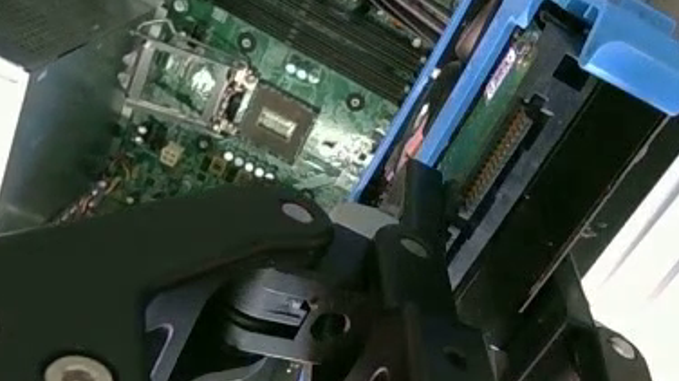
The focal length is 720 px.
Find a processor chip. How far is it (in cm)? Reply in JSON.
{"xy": [275, 123], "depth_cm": 46.0}
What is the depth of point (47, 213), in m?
0.423
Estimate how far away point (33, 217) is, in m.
0.402
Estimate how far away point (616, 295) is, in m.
0.536
